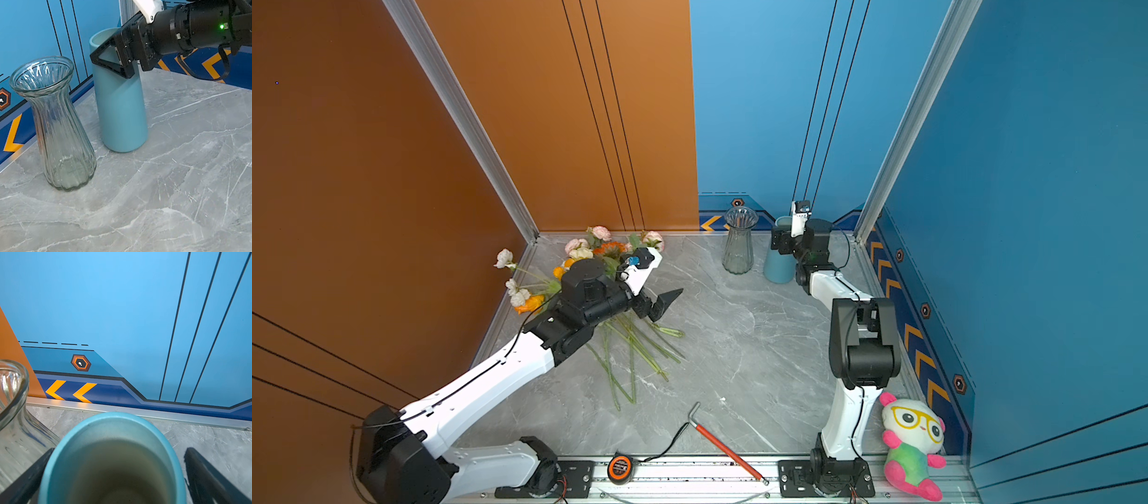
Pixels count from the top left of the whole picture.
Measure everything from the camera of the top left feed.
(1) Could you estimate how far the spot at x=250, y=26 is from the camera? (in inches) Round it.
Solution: It's 12 inches away.
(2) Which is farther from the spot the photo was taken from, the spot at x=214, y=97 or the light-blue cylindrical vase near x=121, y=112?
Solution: The spot at x=214, y=97 is farther.
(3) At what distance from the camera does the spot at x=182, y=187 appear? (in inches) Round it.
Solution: Around 19 inches.
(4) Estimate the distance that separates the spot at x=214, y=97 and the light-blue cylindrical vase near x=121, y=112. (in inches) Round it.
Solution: The distance is about 11 inches.
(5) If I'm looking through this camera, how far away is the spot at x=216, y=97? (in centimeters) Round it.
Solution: 65 centimeters.
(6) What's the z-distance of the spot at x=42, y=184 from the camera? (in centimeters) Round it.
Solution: The spot at x=42, y=184 sits about 50 centimeters away.
